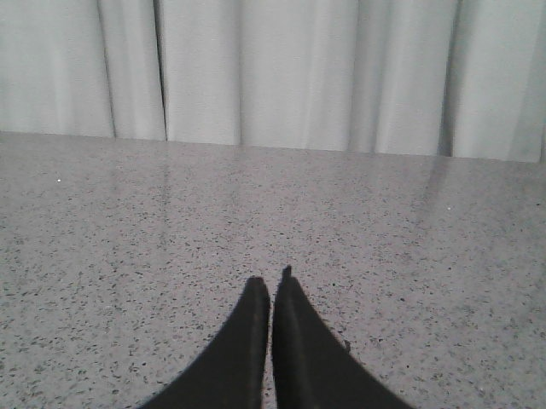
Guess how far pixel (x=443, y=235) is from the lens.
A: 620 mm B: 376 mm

B

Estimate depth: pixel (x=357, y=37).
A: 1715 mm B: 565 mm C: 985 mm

B

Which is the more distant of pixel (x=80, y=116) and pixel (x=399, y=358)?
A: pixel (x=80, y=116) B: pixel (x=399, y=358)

A

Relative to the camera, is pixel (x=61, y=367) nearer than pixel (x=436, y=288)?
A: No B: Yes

B

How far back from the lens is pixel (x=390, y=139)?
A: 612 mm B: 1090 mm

A

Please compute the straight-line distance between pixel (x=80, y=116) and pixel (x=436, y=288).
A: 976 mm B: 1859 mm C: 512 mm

C

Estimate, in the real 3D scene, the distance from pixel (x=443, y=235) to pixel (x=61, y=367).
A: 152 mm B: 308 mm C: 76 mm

B

